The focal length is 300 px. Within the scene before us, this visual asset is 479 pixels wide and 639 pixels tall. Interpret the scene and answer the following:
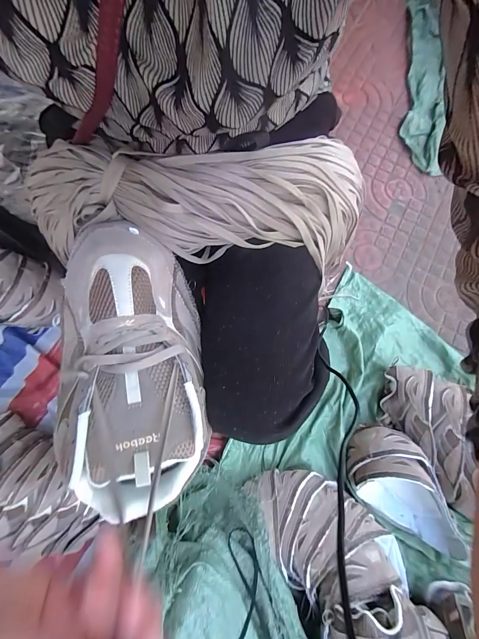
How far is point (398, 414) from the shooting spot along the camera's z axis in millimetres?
652

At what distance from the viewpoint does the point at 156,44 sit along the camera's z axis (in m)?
0.173

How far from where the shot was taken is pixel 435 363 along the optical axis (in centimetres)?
75.7

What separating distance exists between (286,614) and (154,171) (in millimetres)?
682

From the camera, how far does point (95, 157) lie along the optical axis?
0.277 m

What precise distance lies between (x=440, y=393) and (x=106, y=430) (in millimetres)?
663

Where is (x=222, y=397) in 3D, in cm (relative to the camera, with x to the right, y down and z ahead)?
(-1.5, 7.2, 27.2)

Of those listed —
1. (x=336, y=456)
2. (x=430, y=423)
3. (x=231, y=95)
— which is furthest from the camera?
(x=336, y=456)

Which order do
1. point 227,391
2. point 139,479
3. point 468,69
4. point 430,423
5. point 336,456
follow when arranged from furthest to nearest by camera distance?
1. point 336,456
2. point 430,423
3. point 227,391
4. point 139,479
5. point 468,69

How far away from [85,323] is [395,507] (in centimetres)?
74.3

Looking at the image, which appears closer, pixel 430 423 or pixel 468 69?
pixel 468 69

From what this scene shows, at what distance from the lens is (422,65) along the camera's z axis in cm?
102.6

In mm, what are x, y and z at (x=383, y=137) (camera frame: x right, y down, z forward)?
(454, -571, 931)

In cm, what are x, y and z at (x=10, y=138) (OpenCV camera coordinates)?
(-34.6, -27.3, 44.8)

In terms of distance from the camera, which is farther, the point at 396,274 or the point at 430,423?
the point at 396,274

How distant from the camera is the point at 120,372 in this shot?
0.247 m

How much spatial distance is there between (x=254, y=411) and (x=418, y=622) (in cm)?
50.8

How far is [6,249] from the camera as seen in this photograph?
0.670m

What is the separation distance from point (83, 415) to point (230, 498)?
0.485 meters

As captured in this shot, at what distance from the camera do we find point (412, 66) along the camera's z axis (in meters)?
1.018

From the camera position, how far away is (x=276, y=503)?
565mm

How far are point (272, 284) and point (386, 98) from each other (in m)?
1.056

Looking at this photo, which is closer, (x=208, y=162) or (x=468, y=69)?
(x=468, y=69)
